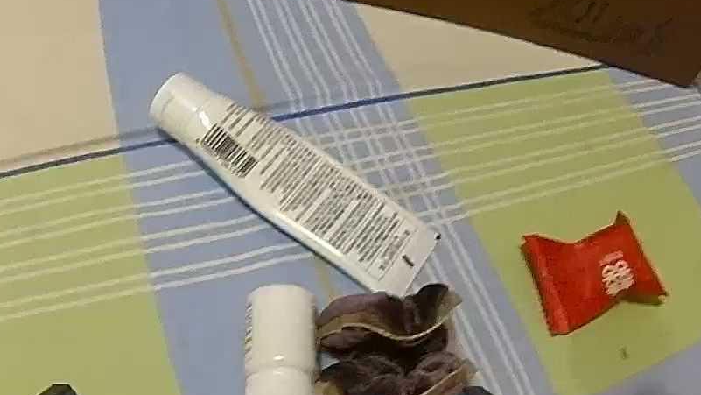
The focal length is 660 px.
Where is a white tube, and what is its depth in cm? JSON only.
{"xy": [289, 182], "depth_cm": 28.4}
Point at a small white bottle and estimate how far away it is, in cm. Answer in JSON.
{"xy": [279, 341], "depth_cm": 22.9}
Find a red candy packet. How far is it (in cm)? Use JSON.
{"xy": [585, 277], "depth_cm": 26.2}
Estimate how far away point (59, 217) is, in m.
0.278
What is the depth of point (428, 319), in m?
0.223
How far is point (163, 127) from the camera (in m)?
0.294
